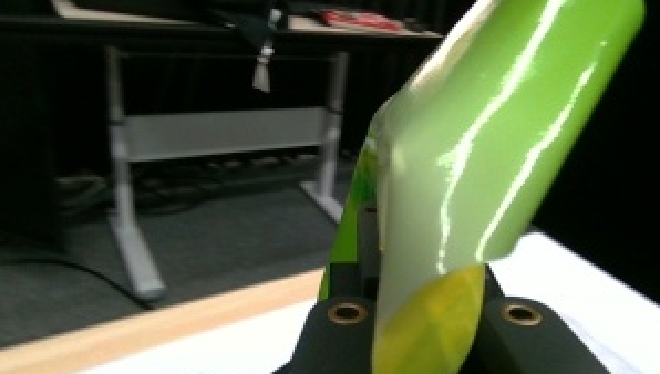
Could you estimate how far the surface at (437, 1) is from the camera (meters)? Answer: 1.444 meters
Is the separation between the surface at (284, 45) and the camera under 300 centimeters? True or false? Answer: true
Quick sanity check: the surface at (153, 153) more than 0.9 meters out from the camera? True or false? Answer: true
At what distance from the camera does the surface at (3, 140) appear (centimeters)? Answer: 119.8 centimeters
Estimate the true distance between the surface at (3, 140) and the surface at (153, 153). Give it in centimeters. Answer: 45.8 centimeters
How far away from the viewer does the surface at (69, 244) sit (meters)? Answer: 1.563 meters
